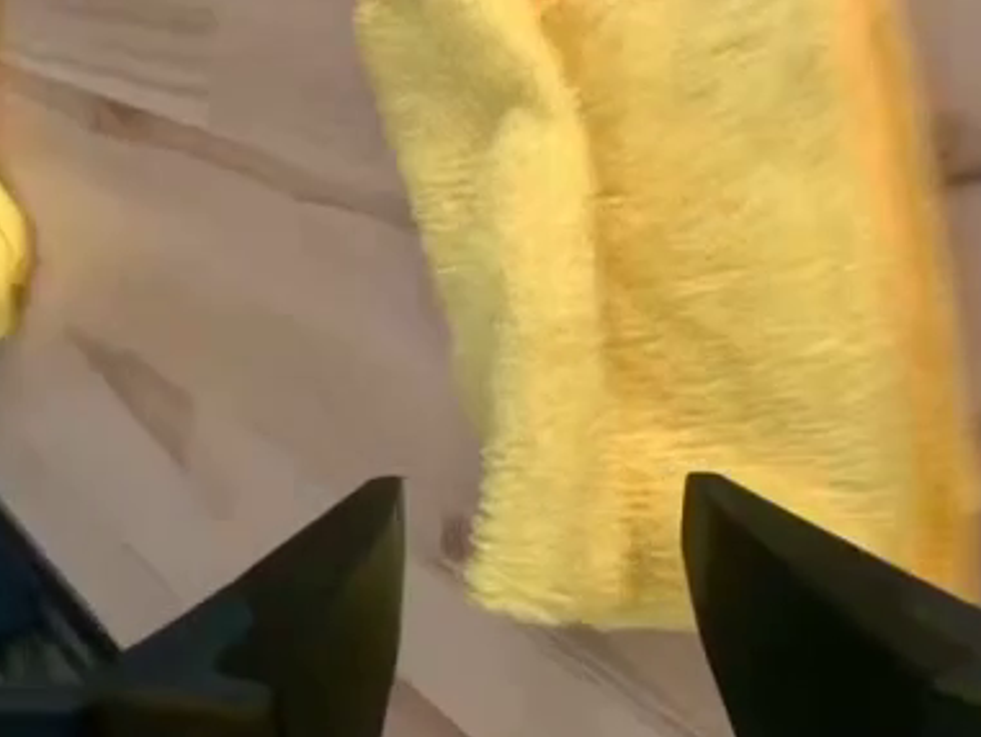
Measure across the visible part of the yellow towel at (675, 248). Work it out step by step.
Actual size ≈ 9.8 cm
Edges: (439, 285), (935, 208)
Size in the image = √((935 − 439)² + (285 − 208)²) = 502 px
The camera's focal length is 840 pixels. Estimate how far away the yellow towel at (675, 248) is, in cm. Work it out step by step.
Depth = focal length × actual size ÷ size in the image = 840 × 9.8 ÷ 502 = 16.4 cm
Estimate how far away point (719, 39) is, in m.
0.15
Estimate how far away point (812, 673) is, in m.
0.07
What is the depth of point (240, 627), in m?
0.07
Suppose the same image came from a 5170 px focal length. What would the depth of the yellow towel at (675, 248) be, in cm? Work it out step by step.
Depth = focal length × actual size ÷ size in the image = 5170 × 9.8 ÷ 502 = 100.9 cm
